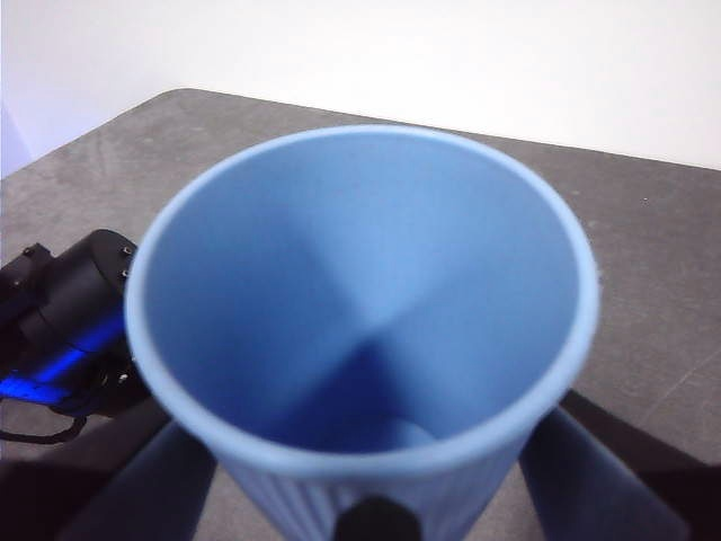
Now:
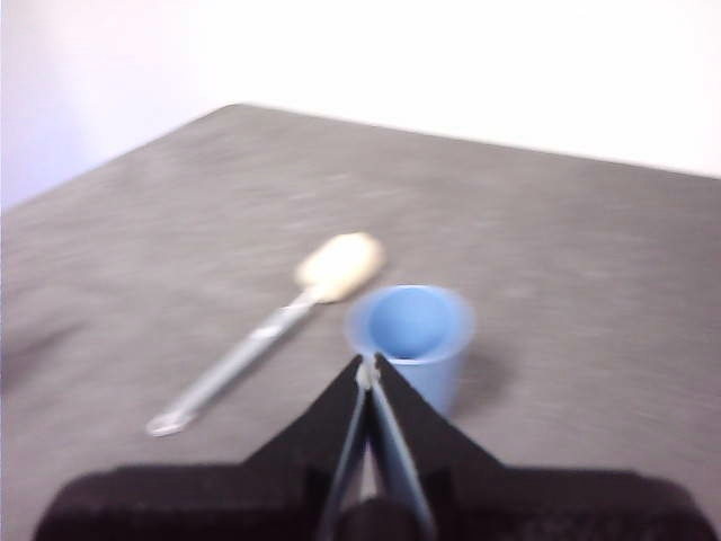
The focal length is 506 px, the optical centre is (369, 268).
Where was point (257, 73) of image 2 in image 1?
[205, 57]
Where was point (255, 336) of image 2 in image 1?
hidden
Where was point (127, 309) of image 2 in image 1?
hidden
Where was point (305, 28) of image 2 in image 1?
[258, 12]
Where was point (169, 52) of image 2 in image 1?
[106, 33]
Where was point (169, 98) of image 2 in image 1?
[107, 82]
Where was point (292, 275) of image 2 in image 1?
hidden
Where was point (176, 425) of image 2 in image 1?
hidden
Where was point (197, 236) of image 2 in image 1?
hidden
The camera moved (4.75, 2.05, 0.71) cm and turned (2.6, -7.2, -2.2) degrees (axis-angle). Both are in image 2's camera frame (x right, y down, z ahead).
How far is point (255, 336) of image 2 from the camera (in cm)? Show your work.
Same point in image 1: hidden, so can't triangulate
Depth by eye ≈ 52.1 cm
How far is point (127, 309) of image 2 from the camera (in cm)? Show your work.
Same point in image 1: hidden, so can't triangulate
Depth by eye ≈ 57.5 cm
